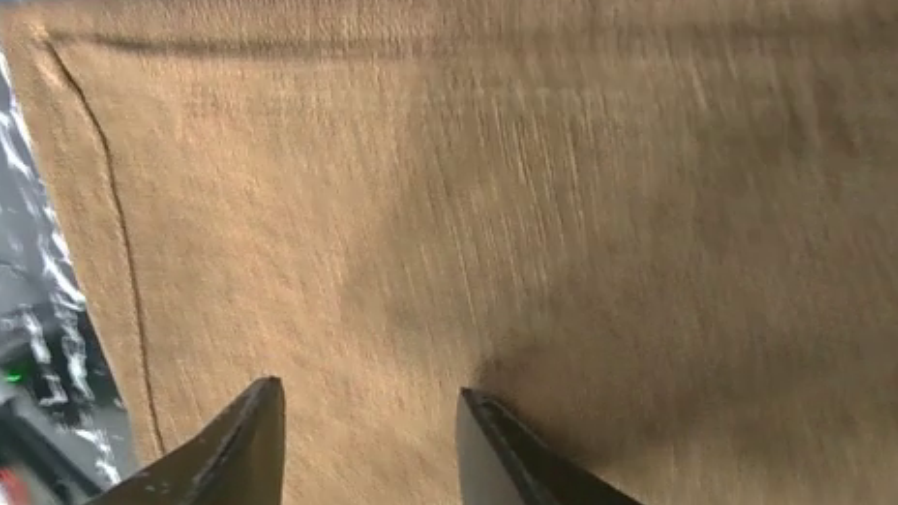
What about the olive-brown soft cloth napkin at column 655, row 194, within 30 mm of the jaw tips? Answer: no
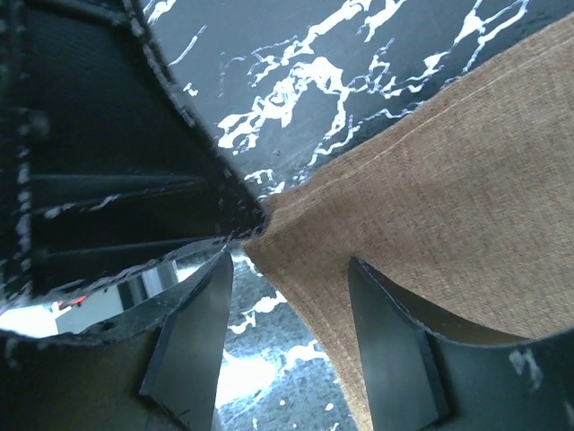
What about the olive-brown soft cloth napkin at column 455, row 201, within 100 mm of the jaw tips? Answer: yes
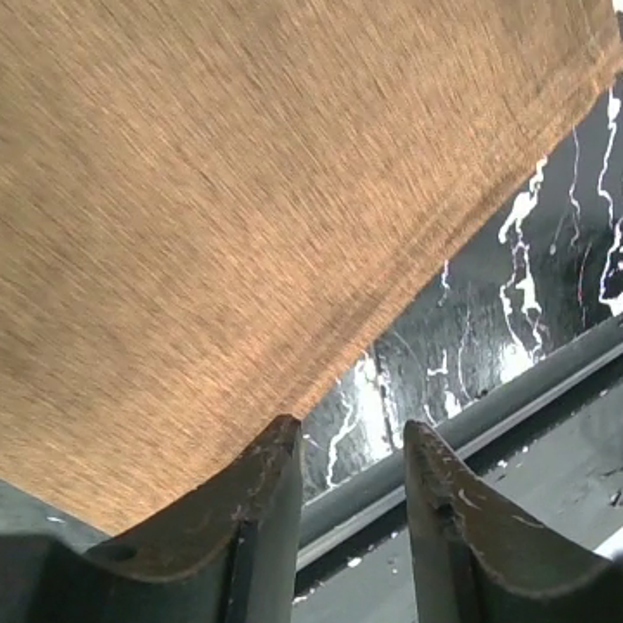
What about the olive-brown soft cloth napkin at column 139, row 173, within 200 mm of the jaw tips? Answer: yes
